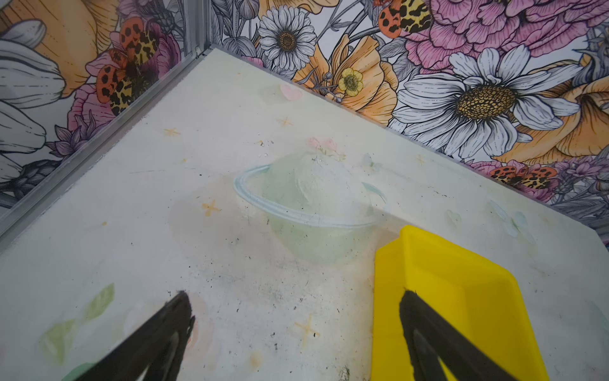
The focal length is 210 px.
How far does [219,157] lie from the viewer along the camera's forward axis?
34.2cm

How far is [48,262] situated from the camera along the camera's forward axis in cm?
21.5

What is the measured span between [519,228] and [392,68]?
18.04 inches

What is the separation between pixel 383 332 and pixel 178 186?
1.035ft

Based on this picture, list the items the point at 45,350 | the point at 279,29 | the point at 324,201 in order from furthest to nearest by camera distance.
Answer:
the point at 279,29, the point at 324,201, the point at 45,350

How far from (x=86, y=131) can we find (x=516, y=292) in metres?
0.66

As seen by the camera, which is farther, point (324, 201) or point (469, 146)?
point (469, 146)

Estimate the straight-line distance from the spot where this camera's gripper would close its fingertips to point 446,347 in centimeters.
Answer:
5.5

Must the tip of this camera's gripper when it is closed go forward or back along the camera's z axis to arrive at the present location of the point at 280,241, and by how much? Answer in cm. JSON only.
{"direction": "forward", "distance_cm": 20.7}

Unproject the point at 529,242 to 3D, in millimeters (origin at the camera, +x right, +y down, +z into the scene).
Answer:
(524, 124, 483)

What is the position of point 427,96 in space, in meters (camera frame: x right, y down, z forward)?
(0.301, -0.189, 0.496)

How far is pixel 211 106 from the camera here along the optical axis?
394 mm

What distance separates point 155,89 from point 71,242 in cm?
30.2

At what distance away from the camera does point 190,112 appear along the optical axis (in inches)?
14.65

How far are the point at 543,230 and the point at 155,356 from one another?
79.9cm

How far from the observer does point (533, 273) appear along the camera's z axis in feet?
1.43

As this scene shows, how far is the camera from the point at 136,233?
252mm

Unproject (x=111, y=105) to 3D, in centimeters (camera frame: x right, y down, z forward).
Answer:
(-30.8, -12.2, 35.4)

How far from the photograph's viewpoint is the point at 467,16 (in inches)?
15.03

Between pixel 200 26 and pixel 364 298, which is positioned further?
pixel 200 26

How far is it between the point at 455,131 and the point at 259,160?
0.50 metres

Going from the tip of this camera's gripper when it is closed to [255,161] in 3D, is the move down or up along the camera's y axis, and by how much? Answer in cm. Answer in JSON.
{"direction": "up", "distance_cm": 8.7}

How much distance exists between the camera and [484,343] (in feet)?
0.98

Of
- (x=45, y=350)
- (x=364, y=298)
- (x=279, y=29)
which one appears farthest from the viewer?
(x=279, y=29)

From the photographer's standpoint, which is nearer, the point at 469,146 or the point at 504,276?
the point at 504,276

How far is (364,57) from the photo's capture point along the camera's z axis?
0.47 m

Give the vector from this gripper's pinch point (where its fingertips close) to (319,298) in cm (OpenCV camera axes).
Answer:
(3.0, 8.7, 18.4)
